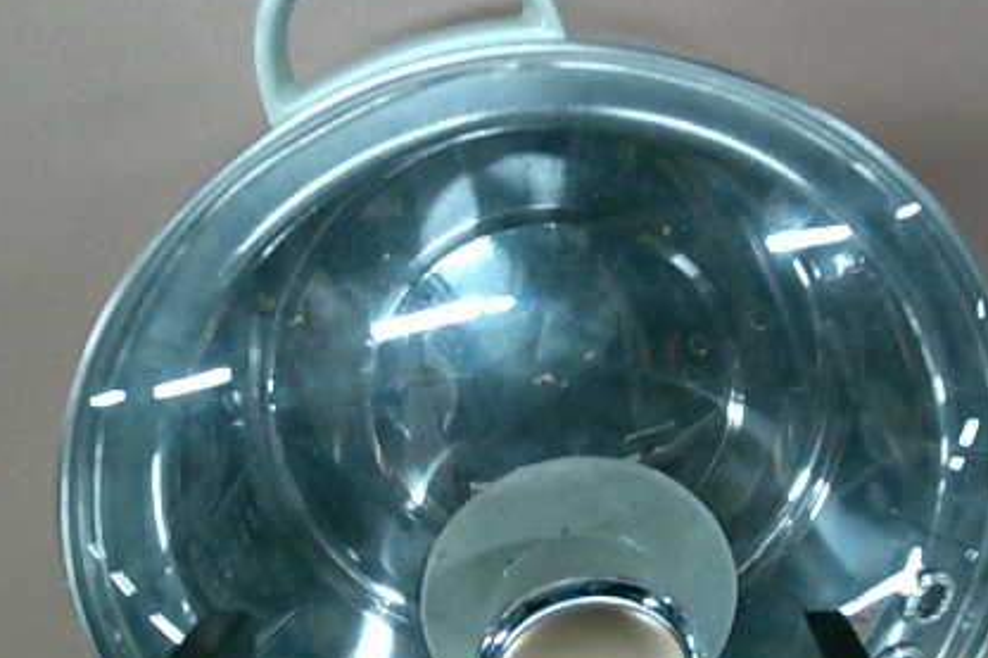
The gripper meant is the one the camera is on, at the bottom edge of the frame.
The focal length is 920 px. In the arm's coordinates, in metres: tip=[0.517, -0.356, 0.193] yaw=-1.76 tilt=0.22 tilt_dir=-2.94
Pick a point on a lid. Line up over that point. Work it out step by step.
Lid: pixel (509, 255)
Going straight down, the gripper lands at: (526, 561)
Error right in the picture ≈ -0.001 m
Error up in the picture ≈ 0.027 m
Picture right, in the arm's axes = (cos(yaw), sin(yaw)) = (cos(-1.76), sin(-1.76)) = (-0.188, -0.982)
Picture up, in the arm's axes = (-sin(yaw), cos(yaw)) = (0.982, -0.188)
Move = error right * picture right + error up * picture up = -0.001 * (-0.188, -0.982) + 0.027 * (0.982, -0.188) = (0.027, -0.004) m
Goal = tip + move = (0.517, -0.356) + (0.027, -0.004) = (0.544, -0.360) m
Distance to move = sqrt(0.027^2 + (-0.004)^2) = 0.027 m
Already lined up (within 0.02 m)? 0.027 >= 0.02, so no
